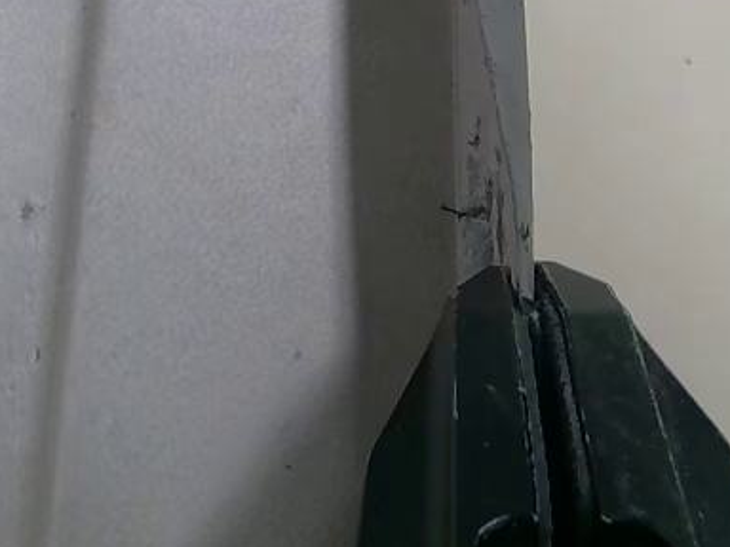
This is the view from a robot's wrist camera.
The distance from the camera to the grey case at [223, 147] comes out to 5.0 inches.
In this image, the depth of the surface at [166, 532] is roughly 4.5 inches.
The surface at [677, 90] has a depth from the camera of 5.2 inches.
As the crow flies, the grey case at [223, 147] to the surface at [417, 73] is 1.4 inches.
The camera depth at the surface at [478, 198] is 4.3 inches.
